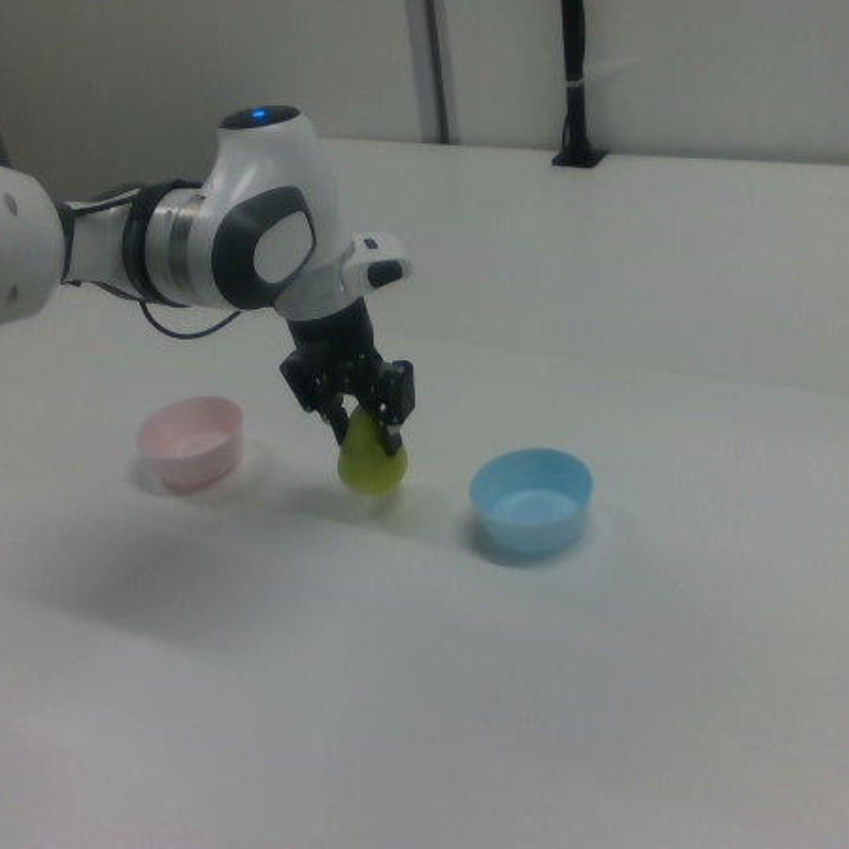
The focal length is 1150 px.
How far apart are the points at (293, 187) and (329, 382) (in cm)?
22.0
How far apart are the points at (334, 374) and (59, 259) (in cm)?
38.4
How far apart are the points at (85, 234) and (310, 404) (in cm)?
30.7
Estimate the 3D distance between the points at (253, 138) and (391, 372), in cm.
25.6
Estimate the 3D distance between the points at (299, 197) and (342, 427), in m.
0.289
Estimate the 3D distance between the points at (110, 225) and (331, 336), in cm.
21.6
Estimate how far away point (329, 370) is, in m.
1.087
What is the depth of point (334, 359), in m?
1.042
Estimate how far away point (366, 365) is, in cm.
105.9
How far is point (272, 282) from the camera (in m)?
0.912
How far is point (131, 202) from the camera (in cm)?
93.8
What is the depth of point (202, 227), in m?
0.885
